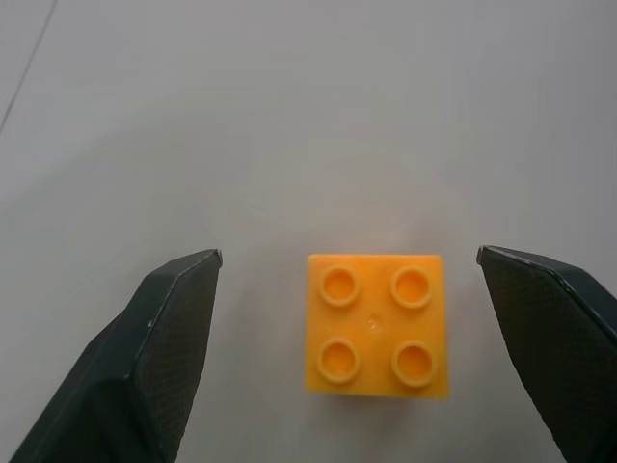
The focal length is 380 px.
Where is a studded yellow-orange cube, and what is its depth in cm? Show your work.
Position in the image: (376, 308)
Edge pixels: (307, 325), (446, 327)
Size in the image = √((446 - 307)² + (327 - 325)²) = 139 px
Physical size ≈ 3.1 cm
Distance = focal length × physical size / size in the image = 380 × 3.1 / 139 = 8.5 cm
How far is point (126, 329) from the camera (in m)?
0.062
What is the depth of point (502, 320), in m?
0.085
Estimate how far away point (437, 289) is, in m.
0.086
